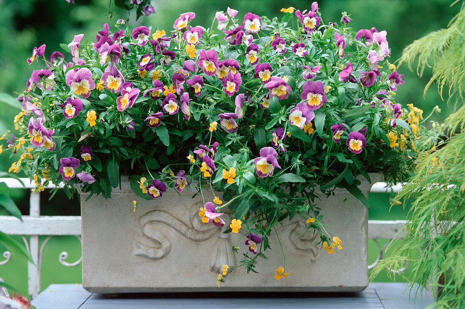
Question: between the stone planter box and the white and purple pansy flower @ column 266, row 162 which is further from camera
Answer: stone planter box

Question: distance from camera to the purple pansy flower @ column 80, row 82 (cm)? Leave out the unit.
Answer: 82.5

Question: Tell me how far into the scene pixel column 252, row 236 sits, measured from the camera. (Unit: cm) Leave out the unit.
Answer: 82.5

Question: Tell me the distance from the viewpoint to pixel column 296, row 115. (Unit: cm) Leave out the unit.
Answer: 80.9

